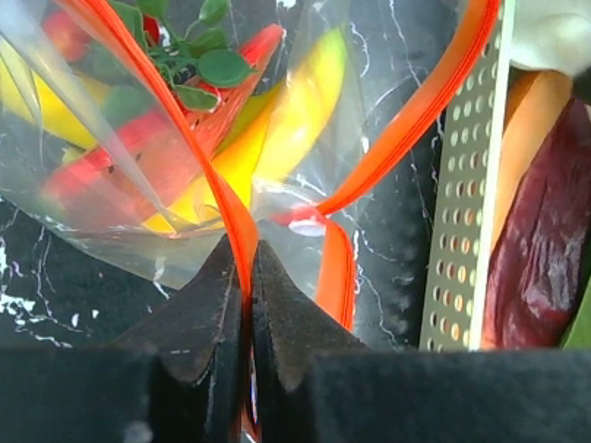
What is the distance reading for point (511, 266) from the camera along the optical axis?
1.100 feet

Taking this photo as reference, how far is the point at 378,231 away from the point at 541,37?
0.462 ft

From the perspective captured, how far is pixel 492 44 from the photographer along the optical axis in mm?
284

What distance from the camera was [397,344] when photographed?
35.7 cm

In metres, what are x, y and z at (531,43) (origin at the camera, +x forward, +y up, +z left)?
(0.316, 0.098, -0.129)

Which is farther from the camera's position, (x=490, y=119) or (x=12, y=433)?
(x=490, y=119)

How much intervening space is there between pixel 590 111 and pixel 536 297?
111mm

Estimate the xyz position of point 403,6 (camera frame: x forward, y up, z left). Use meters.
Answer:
(0.348, 0.132, -0.066)

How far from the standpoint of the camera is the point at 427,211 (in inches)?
14.01

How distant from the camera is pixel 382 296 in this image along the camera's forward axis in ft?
1.163

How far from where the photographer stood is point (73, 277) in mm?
326

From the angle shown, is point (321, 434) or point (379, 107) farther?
point (379, 107)

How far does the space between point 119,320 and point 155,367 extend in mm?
311

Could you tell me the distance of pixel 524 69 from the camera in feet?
1.075

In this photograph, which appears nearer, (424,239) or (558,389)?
(558,389)

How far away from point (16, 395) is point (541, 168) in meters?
0.345

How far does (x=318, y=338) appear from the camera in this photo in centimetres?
8.4
